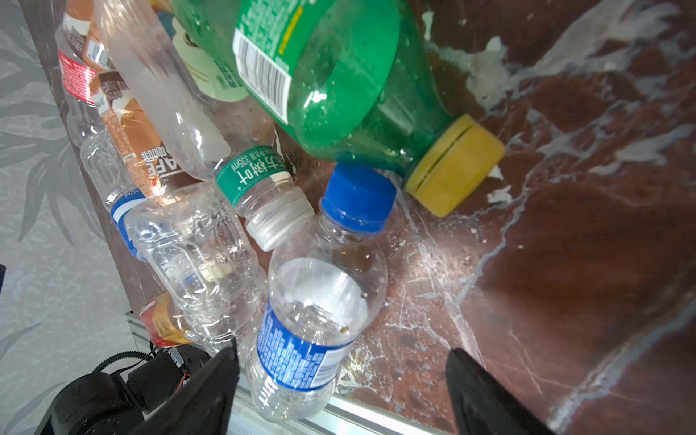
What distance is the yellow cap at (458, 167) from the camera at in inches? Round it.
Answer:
3 inches.
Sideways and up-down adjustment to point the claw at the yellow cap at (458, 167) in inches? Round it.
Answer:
1 inch right, then 3 inches up.
